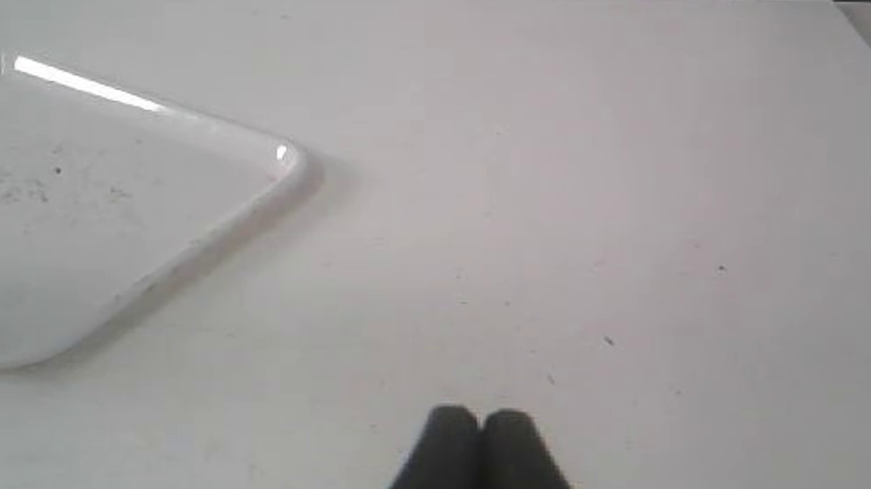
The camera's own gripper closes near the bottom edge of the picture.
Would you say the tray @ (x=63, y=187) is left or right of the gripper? left
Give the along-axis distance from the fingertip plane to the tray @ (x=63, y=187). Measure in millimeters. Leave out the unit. 330
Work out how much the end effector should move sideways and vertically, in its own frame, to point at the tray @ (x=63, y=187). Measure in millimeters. left: 204, down: 59
